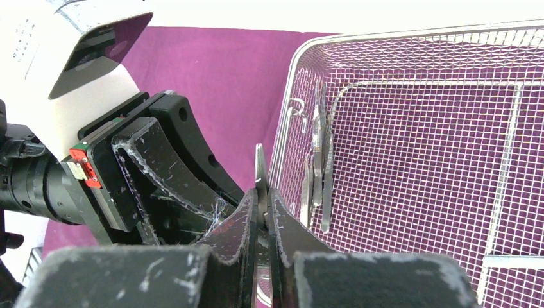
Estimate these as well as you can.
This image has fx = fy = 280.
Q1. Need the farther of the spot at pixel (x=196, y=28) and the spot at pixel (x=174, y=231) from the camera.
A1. spot at pixel (x=196, y=28)

